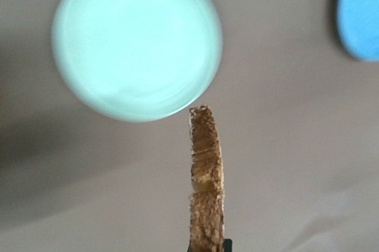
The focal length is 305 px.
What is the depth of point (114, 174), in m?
0.487
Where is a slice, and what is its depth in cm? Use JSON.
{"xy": [206, 185], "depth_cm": 14.2}
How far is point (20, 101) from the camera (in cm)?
39.0
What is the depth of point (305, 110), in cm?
56.4
